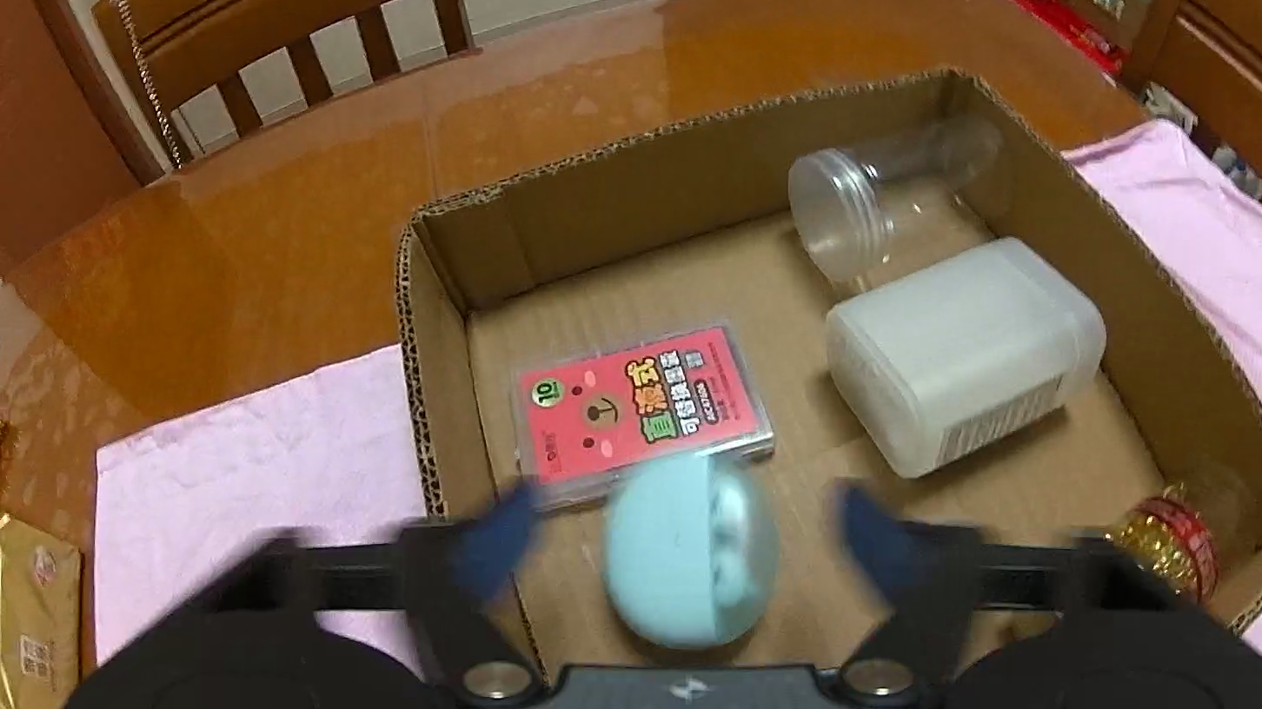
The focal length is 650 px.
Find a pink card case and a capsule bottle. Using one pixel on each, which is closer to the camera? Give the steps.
Pink card case: at (644, 417), depth ≈ 22.1 cm
Capsule bottle: at (1170, 534), depth ≈ 15.2 cm
Compare the depths: 15.2 < 22.1
Closer: capsule bottle
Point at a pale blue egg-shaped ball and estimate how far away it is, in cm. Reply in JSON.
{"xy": [692, 552], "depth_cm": 13.3}
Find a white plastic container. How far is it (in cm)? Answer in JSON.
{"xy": [966, 352], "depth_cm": 18.9}
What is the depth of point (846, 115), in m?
0.258
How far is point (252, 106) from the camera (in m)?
0.548
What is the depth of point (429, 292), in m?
0.219
